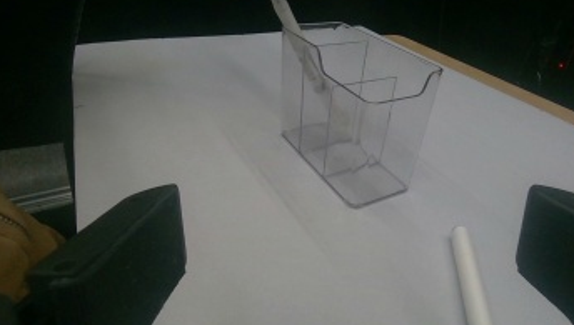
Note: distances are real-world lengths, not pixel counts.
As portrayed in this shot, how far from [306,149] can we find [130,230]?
0.249 m

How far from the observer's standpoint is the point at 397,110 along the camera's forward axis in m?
0.233

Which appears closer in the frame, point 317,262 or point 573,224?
point 573,224

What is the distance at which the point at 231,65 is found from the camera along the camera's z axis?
1.659ft

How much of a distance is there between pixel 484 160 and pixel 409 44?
0.449m

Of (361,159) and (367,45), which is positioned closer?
(361,159)

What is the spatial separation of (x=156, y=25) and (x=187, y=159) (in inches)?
32.57

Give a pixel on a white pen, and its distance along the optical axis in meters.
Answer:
[287, 15], 0.289 meters

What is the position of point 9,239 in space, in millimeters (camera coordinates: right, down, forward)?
(-153, 43, 209)

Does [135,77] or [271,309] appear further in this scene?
[135,77]

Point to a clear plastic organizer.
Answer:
(359, 100)

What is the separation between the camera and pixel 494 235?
25.0 cm

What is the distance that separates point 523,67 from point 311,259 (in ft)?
6.753

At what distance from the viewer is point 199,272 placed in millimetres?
217

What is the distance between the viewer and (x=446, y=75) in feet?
1.710

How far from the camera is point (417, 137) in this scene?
0.844 feet

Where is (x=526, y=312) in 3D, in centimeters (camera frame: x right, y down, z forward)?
(14.0, 8.8, 19.8)

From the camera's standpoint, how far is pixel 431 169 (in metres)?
0.318

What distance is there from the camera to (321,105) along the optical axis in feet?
0.882
